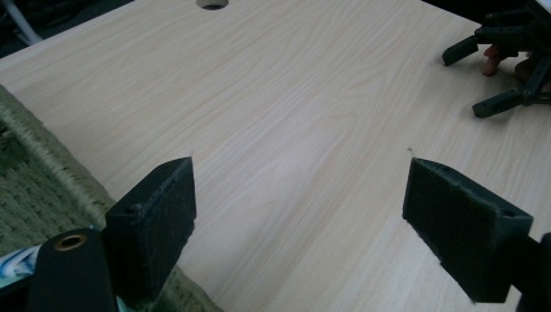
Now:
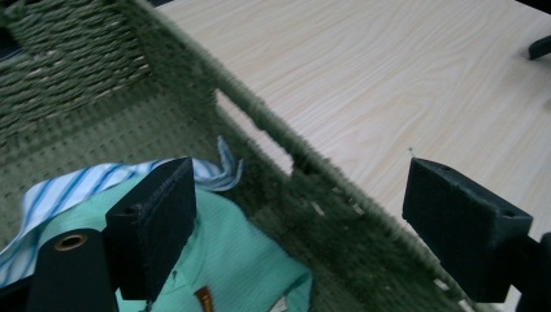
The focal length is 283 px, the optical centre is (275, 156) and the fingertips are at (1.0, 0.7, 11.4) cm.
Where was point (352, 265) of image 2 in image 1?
out of view
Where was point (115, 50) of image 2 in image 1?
out of view
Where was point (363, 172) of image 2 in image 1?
[280, 216]
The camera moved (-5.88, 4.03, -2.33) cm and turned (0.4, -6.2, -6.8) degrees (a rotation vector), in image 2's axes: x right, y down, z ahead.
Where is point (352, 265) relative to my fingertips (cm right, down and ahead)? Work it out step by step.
Match in image 1: out of view, so can't triangulate
Depth ≈ 17.6 cm
Right of the camera = (x − centre x) × depth ÷ focal length = (352 − 275) × 17.6 ÷ 283 = 4.8 cm
Down from the camera = (y − centre y) × depth ÷ focal length = (265 − 156) × 17.6 ÷ 283 = 6.8 cm
Offset = (right, down, depth) − fingertips = (4.8, 6.8, 17.6) − (1.0, 0.7, 11.4) = (3.8, 6.1, 6.2) cm
Would closing now pinch that exact spot? no
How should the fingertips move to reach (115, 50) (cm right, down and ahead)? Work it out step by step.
Match in image 1: out of view, so can't triangulate
Depth ≈ 28.0 cm
Right of the camera ≈ -16.1 cm
Down from the camera ≈ -10.6 cm
Offset = (right, down, depth) − fingertips = (-16.1, -10.6, 28.0) − (1.0, 0.7, 11.4) = (-17.1, -11.3, 16.6) cm
Would closing now pinch that exact spot? no
